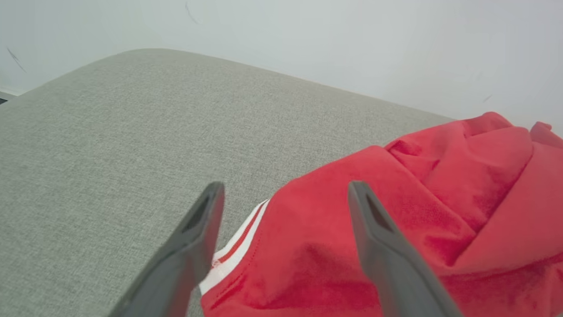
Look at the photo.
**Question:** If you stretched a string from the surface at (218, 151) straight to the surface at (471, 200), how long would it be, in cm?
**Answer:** 18.6 cm

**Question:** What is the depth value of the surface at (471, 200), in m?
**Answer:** 0.169 m

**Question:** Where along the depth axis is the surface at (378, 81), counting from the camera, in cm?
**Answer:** 58.3 cm

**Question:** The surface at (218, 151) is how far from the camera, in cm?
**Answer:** 25.6 cm

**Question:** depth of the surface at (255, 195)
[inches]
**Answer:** 8.7 in

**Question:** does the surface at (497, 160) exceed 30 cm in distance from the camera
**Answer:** no

